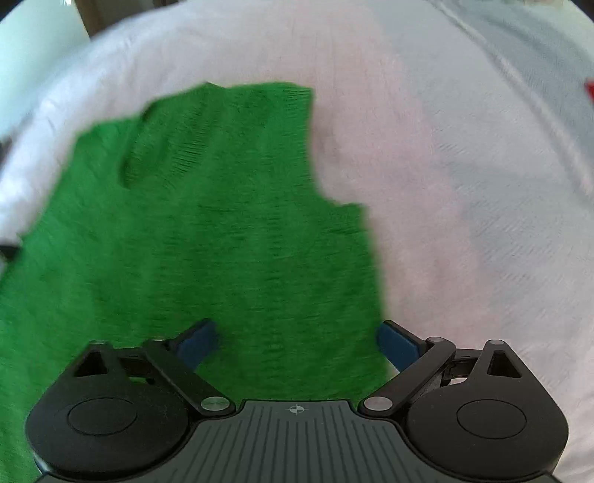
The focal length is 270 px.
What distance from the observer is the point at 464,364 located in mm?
82

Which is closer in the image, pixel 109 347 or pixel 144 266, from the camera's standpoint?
pixel 109 347

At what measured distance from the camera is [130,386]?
0.199 ft

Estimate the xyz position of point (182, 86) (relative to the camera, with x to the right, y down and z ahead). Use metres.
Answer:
(-0.144, -0.233, 0.278)

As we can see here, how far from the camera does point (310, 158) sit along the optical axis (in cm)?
20.8

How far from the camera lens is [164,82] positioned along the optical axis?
292 mm

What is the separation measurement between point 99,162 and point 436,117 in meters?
0.361

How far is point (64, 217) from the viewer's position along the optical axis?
212mm

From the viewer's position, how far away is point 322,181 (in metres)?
0.198

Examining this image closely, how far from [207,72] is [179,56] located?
122 mm

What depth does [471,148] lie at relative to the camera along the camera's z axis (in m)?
0.203

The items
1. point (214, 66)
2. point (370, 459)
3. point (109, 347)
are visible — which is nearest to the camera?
point (370, 459)

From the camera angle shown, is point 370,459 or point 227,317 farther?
point 227,317

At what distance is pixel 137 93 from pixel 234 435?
0.431 m

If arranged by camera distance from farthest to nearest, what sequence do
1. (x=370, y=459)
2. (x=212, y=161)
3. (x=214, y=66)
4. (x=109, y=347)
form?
(x=214, y=66), (x=212, y=161), (x=109, y=347), (x=370, y=459)

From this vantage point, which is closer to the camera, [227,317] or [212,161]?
[227,317]

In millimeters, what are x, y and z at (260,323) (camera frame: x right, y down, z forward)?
(-20, 31, 159)

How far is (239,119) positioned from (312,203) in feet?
0.400

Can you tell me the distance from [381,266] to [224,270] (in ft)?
0.324

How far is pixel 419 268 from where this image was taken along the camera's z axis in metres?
0.163

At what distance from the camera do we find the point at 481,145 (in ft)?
0.671

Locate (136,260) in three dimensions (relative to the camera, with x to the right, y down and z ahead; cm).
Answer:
(-11.7, -0.7, 18.2)

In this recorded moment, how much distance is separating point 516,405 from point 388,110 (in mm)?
261
